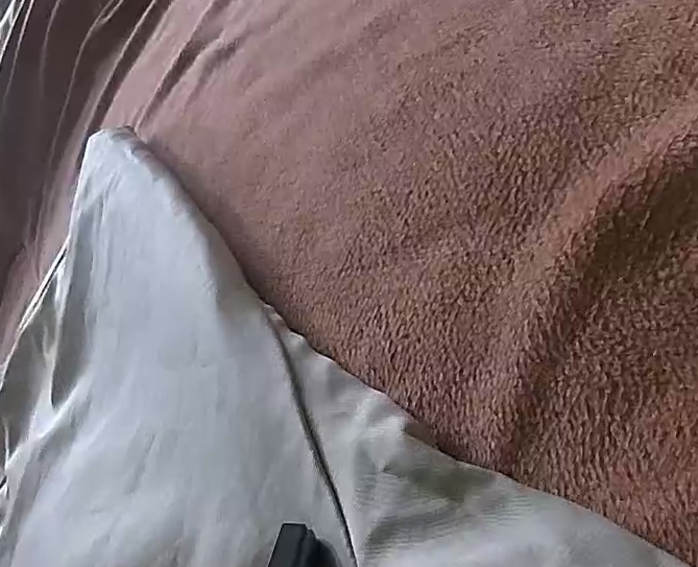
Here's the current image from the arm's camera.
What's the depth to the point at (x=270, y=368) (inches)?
5 inches
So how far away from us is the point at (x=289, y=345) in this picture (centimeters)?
12 centimeters
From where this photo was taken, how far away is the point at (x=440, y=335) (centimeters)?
11 centimeters
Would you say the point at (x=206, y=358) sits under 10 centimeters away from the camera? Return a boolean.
false
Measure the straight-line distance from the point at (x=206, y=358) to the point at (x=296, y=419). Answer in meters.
0.04 meters
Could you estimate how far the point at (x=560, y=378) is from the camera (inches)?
3 inches
